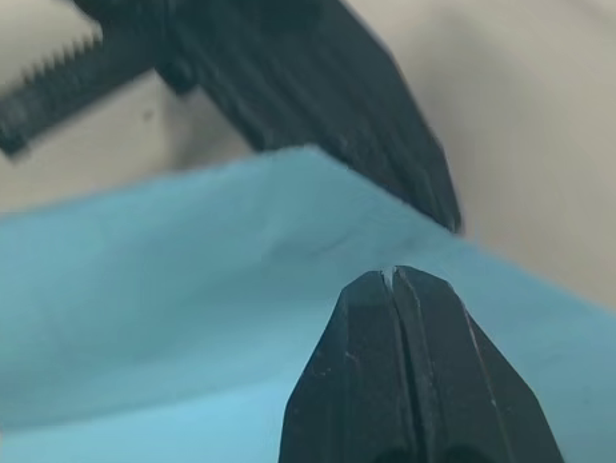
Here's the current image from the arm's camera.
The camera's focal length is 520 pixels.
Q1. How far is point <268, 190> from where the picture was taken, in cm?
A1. 11.2 cm

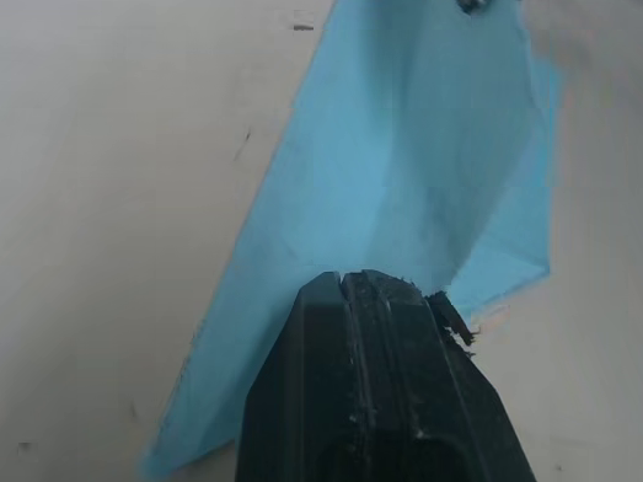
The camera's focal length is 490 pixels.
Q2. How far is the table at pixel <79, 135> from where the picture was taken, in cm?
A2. 11.8 cm

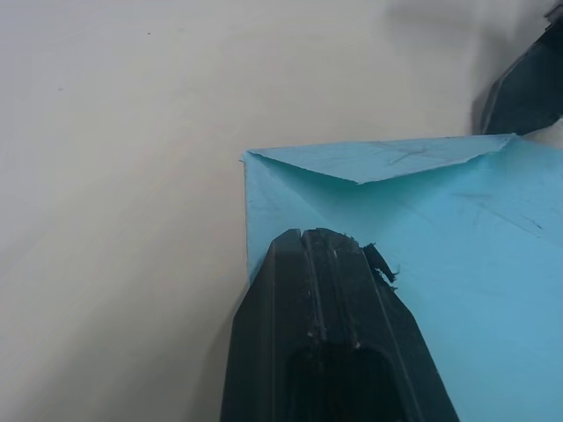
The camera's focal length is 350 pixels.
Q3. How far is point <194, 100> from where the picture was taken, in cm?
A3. 14.5 cm

